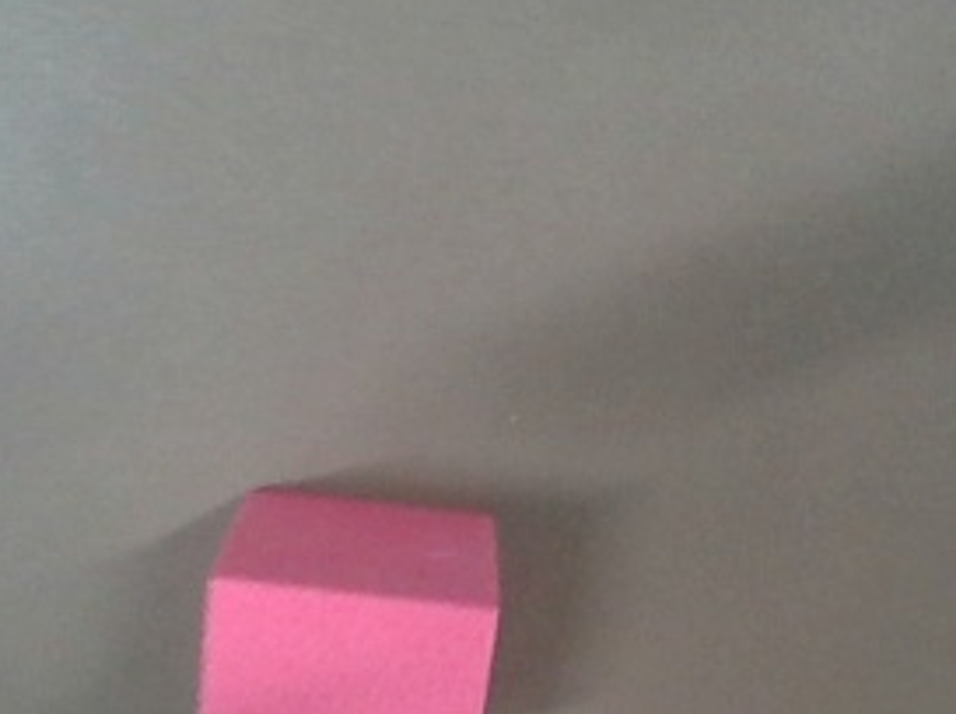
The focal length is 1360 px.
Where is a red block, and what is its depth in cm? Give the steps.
Location: (344, 666)
Edge pixels: (201, 655), (487, 684)
Span in the image = sqrt((487 - 201)^2 + (684 - 655)^2) = 287 px
Physical span: about 6.0 cm
Depth = focal length * physical span / span in the image = 1360 * 6.0 / 287 = 28.4 cm
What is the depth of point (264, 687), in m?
0.288
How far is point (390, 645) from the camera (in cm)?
28.7
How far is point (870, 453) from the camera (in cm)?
34.1
